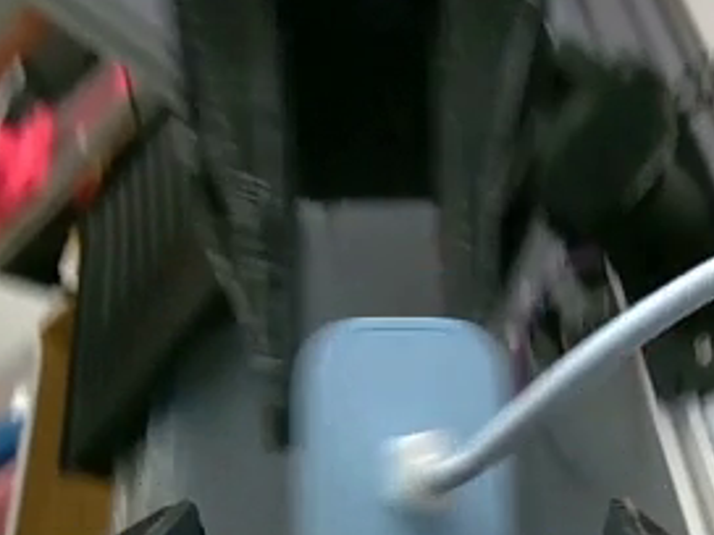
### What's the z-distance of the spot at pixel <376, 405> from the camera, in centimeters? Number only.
14.0

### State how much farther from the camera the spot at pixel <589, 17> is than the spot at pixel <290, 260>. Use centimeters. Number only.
57.2

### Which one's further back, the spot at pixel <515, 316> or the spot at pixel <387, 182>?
spot at pixel <515, 316>

